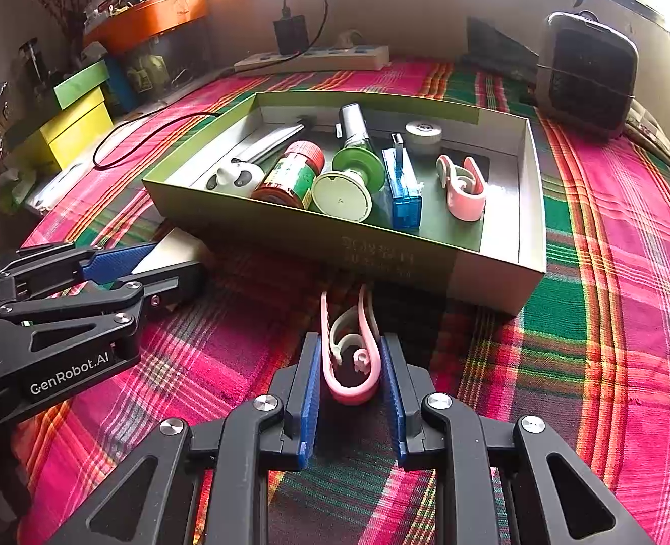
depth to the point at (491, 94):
299 mm
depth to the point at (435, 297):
140 mm
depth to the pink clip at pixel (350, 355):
120 mm
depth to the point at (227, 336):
142 mm
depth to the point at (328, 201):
165 mm
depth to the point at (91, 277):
130 mm
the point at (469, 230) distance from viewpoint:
161 mm
